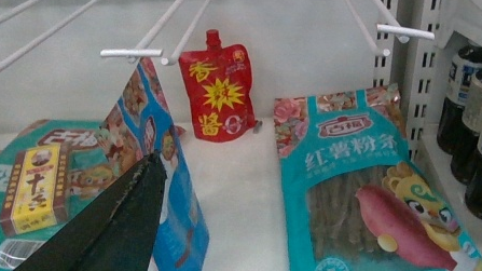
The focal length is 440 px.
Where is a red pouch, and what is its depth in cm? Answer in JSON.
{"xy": [218, 73], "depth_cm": 61.0}
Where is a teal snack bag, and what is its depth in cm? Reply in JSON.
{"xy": [381, 252], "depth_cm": 42.9}
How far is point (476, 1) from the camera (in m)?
0.52
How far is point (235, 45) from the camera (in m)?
0.60
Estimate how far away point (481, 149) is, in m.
0.55
